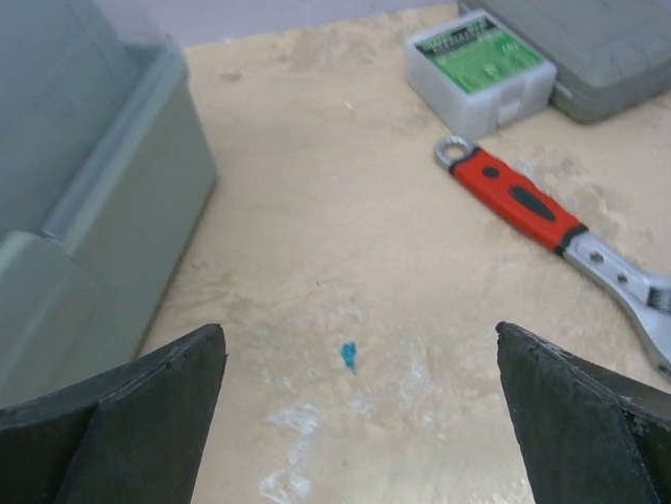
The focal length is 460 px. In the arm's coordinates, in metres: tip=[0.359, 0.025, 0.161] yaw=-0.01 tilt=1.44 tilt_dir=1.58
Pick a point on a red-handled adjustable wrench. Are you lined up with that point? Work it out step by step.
Red-handled adjustable wrench: at (584, 248)
Going straight down, the gripper lands at: (394, 444)
Error right in the image ≈ 0.132 m
Error up in the image ≈ 0.116 m
Image right, in the arm's axes = (cos(yaw), sin(yaw)) = (cos(-0.01), sin(-0.01)) = (1.000, -0.010)
Image up, in the arm's axes = (-sin(yaw), cos(yaw)) = (0.010, 1.000)
Move = error right × image right + error up × image up = 0.132 × (1.000, -0.010) + 0.116 × (0.010, 1.000) = (0.133, 0.115) m
Target = tip + move = (0.359, 0.025) + (0.133, 0.115) = (0.492, 0.140) m
Length of the move = √(0.133² + 0.115²) = 0.176 m
Lined up (within 0.02 m)? 0.176 ≥ 0.02, so no
